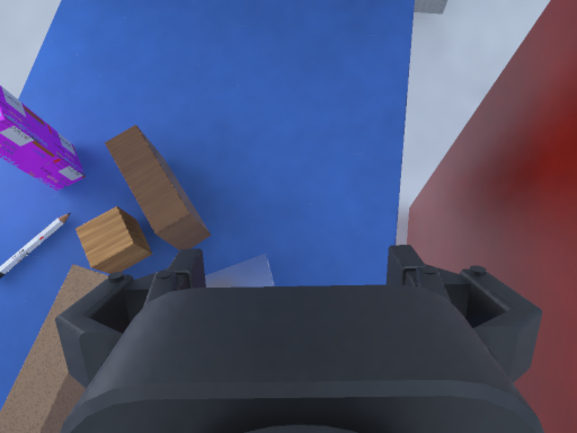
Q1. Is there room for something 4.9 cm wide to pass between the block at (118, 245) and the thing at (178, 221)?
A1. No.

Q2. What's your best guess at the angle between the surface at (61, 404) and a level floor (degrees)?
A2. 90

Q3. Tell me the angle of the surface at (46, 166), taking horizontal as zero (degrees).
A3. 90

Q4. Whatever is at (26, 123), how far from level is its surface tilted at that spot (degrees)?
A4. 90

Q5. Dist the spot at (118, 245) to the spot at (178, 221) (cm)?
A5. 8.1

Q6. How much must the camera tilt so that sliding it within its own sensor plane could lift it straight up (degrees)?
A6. 71

